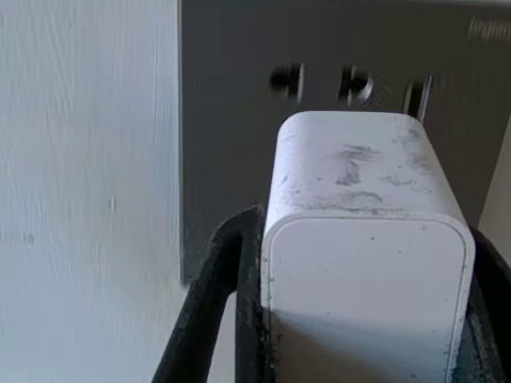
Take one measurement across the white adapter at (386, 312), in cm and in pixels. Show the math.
True size ≈ 2.8 cm
Opposite edges: (267, 312), (464, 312)
Size in the image = 464 - 267 = 197 px
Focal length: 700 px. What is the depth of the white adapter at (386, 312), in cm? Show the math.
Depth = focal length · true size / size in the image = 700 · 2.8 / 197 = 9.9 cm
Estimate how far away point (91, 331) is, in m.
0.241
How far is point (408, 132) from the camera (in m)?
0.117
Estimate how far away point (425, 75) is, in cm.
18.8
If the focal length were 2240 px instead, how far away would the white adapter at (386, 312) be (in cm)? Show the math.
Depth = focal length · true size / size in the image = 2240 · 2.8 / 197 = 31.8 cm
